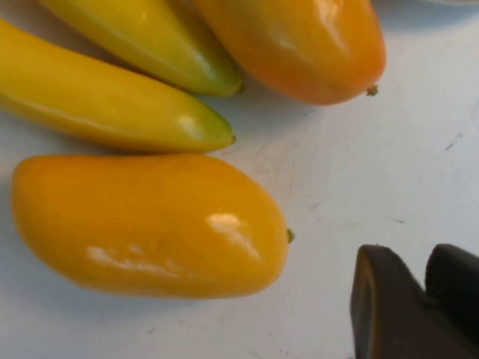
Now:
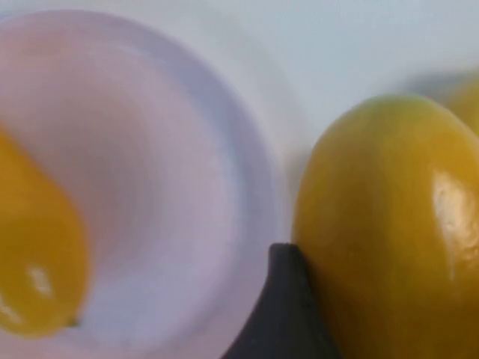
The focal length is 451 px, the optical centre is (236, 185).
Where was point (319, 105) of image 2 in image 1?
out of view
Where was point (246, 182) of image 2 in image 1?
out of view
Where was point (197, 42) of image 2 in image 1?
out of view
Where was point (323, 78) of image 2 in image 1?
out of view
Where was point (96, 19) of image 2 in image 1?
out of view
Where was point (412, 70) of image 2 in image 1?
out of view
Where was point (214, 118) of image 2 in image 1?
out of view
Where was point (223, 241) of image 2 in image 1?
out of view
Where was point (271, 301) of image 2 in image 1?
on the gripper
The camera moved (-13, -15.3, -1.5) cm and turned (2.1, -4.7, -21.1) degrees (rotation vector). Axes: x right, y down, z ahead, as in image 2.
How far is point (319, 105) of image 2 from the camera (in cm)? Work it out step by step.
Same point in image 1: out of view, so can't triangulate
Depth ~ 23.5 cm
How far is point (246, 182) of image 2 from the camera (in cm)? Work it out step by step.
Same point in image 1: out of view, so can't triangulate
Depth ~ 23.1 cm
